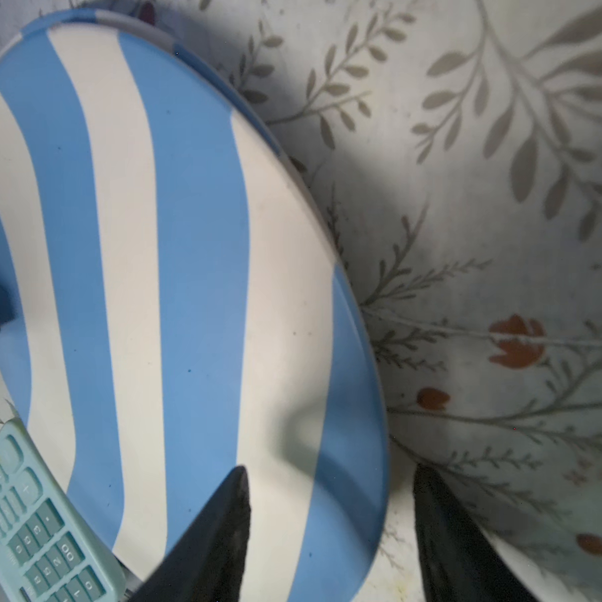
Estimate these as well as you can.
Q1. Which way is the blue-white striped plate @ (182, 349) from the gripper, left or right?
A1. left

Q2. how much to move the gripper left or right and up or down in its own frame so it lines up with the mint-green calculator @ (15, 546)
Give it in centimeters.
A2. left by 20.3 centimeters, down by 14.7 centimeters

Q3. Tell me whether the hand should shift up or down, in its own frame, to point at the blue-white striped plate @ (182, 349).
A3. up

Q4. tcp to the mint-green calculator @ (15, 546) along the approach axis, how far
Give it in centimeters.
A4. 6.6 centimeters

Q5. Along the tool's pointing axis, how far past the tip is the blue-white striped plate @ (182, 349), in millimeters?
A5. 30 millimeters

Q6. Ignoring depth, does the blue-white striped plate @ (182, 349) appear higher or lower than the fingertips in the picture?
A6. higher

